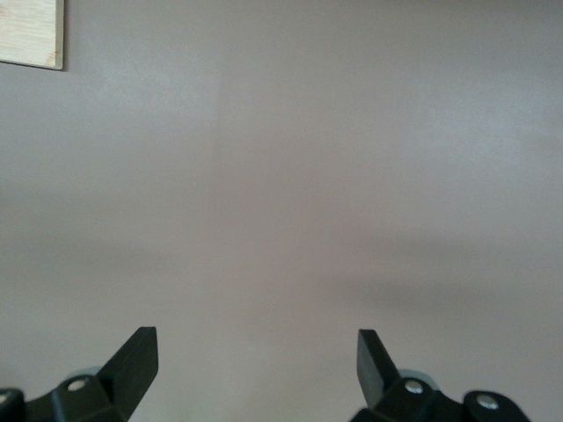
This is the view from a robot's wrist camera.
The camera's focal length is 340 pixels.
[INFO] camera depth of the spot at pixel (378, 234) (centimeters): 54.0
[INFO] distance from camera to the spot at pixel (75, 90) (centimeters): 50.7
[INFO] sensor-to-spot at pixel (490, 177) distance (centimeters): 52.0
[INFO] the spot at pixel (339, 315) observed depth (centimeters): 56.7
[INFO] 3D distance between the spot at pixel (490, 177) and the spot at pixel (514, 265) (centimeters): 15.4
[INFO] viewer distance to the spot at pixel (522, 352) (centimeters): 57.4
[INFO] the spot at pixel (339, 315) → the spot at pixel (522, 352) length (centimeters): 32.1
